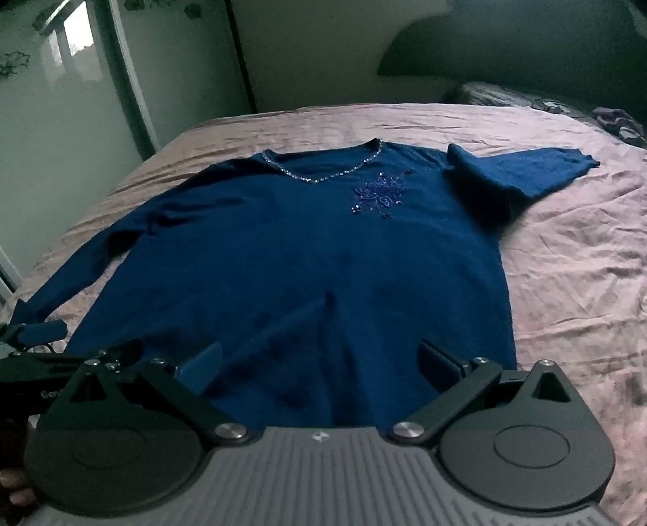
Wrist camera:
[request] Find the distance between the spot at (355, 302) and the camera.
[reply] About 22.5 centimeters
[request] please estimate depth for the spot at (398, 210)
[reply] About 30.6 centimeters
[request] What is the distance between the camera and the spot at (459, 132)?
[reply] About 46.9 centimeters
[request] In this picture, how far from the camera is the spot at (218, 380)?
[reply] About 18.9 centimeters
[request] the spot at (115, 294) further than 70 centimeters from cam
Answer yes or no.
[reply] No
[request] How far is the spot at (73, 264) from where the picture was taken?
[reply] About 34.0 centimeters
